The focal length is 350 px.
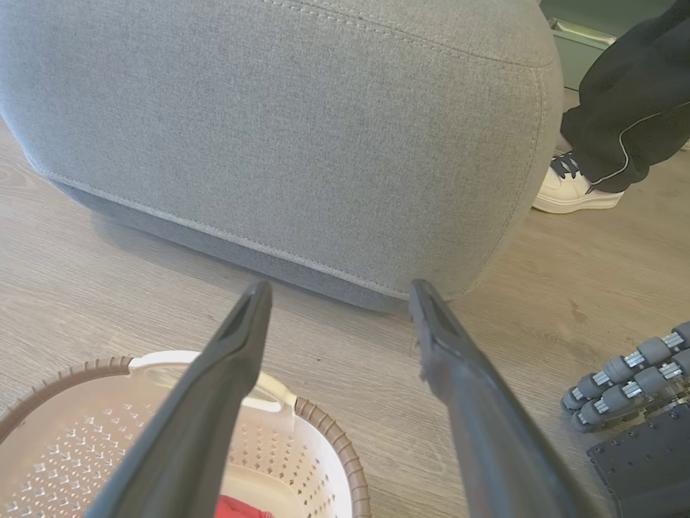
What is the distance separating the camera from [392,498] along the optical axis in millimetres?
343

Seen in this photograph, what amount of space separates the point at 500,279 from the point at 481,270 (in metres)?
0.27

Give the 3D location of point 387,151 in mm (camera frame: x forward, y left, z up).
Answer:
(262, -31, 81)

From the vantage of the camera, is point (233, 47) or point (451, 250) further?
point (451, 250)

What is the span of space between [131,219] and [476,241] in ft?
1.32

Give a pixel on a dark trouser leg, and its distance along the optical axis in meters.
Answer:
(669, 87), 0.539 meters

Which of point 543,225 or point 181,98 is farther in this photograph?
point 543,225

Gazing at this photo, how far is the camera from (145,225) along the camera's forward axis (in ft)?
1.44

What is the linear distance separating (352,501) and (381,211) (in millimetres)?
205

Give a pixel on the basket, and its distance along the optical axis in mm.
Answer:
(94, 446), 267 mm

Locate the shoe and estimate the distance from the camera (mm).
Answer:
(572,191), 714 mm

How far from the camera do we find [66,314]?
1.360 feet

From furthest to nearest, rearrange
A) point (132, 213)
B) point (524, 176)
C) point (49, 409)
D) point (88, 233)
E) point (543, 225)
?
point (543, 225), point (88, 233), point (132, 213), point (524, 176), point (49, 409)

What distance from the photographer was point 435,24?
9.27 inches

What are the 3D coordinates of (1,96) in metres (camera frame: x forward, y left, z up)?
(0.341, 0.351, 0.165)

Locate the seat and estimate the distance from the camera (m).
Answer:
(288, 129), 0.274 m

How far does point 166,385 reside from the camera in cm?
24.3

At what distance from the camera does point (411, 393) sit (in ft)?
1.38

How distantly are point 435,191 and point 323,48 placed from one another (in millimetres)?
131

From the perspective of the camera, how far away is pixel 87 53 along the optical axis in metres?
0.28

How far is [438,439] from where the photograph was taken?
1.270 ft
